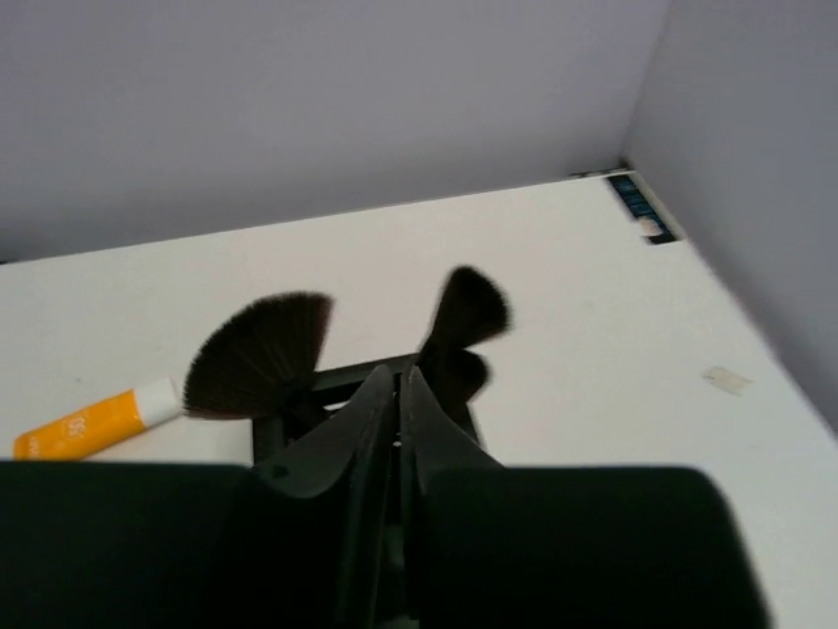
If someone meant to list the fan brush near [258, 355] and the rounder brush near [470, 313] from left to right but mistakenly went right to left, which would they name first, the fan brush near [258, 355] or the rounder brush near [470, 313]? The rounder brush
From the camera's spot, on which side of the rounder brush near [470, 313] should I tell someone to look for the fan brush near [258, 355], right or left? Left
